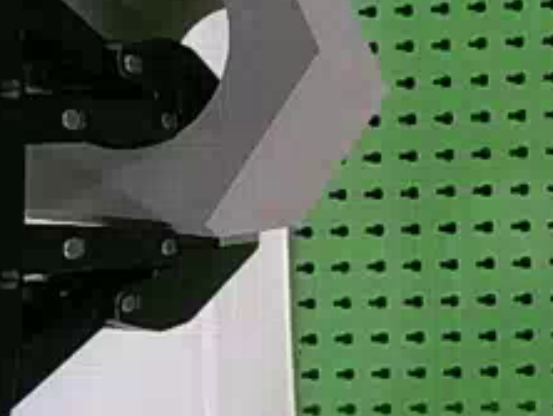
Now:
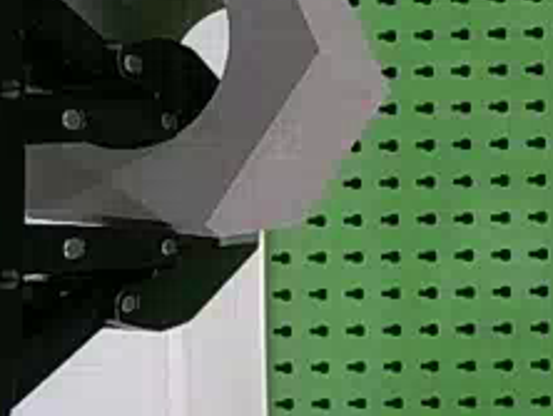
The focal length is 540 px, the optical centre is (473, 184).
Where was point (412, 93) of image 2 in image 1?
[430, 67]
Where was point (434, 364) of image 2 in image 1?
[456, 335]
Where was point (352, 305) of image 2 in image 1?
[374, 277]
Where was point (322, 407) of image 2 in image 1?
[346, 377]
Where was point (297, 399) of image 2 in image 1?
[322, 370]
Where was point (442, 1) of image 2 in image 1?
out of view
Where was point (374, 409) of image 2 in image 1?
[397, 379]
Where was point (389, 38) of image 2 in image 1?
[406, 13]
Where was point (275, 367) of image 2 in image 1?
[299, 338]
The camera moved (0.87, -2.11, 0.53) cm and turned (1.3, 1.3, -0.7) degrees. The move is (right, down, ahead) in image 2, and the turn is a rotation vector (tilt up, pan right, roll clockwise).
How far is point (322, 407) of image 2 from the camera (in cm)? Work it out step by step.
Same point in image 1: (346, 377)
Lens distortion: small
With the camera's turn undone = (346, 377) rotated by (-1.3, -1.3, 0.7) degrees = (329, 390)
Parallax in y = 390 − 407 = -17 px
Pixels from centre = 390 − 184 = 206 px
Depth = (focal length × move down − pixels from centre × move ahead) / parallax = (540 × (-2.11) − 206 × 0.53) / (-17) = (-1139.4 − 109.18) / (-17) = -1248.58 / (-17) = 73.4 cm
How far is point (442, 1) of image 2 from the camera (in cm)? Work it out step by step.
Same point in image 1: out of view, so can't triangulate
Depth ≈ 72.7 cm
